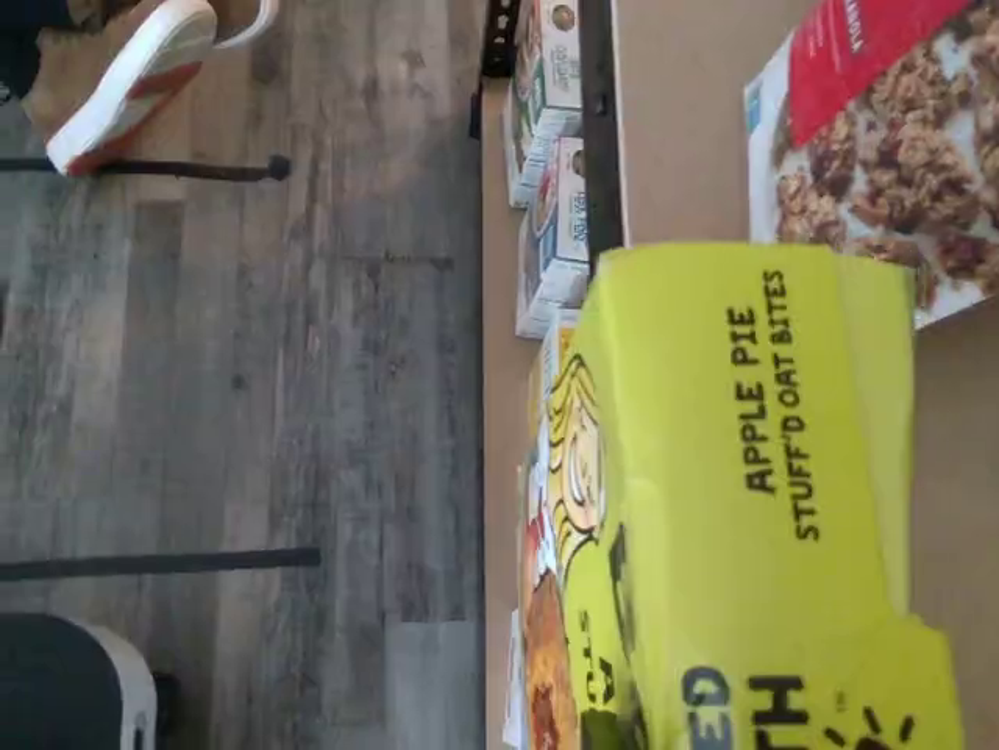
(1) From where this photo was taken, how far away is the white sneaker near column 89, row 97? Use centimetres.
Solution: The depth is 101.4 centimeters.
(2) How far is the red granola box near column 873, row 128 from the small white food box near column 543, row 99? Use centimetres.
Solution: Close to 64.8 centimeters.
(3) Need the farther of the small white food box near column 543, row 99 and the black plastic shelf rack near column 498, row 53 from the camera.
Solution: My answer is the black plastic shelf rack.
